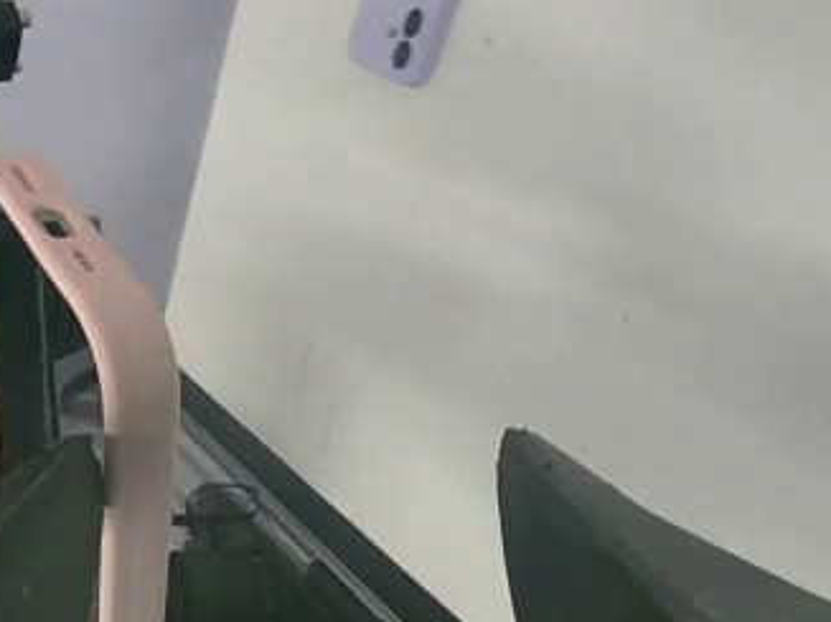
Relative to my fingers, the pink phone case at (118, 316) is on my left.
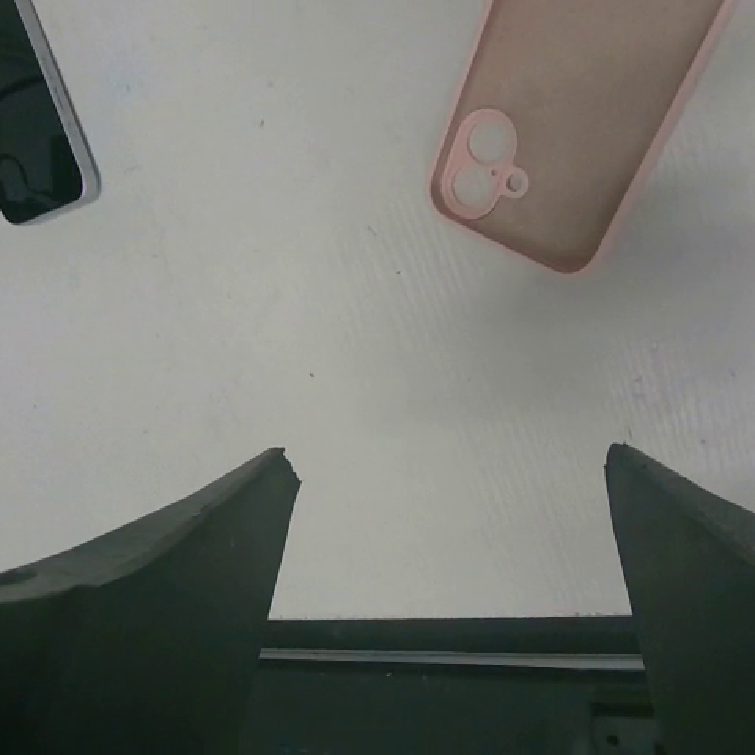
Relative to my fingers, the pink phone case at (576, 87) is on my right.
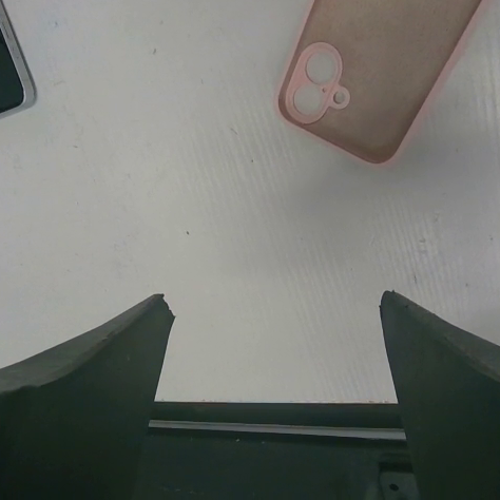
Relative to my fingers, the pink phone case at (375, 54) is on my right.
